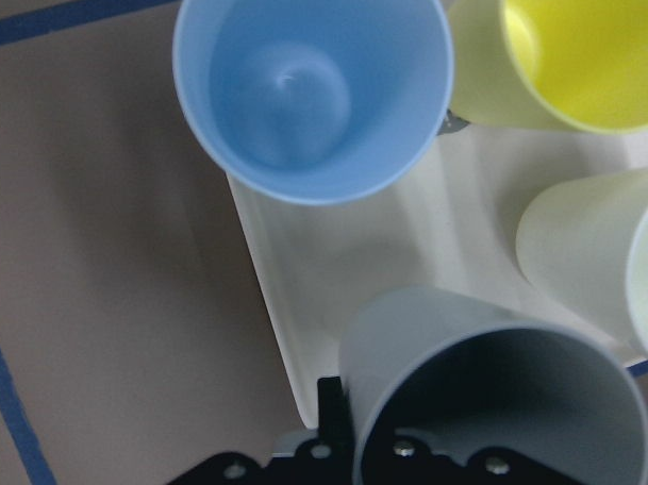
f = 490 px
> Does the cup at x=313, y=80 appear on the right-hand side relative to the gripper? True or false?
false
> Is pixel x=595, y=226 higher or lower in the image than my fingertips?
In the image, pixel x=595, y=226 appears higher than the fingertips.
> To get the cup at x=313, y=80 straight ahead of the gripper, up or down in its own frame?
It's up.
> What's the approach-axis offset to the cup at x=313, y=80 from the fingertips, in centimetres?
Close to 6.2 cm.
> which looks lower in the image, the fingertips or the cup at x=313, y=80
In the image, the fingertips appear lower than the cup at x=313, y=80.
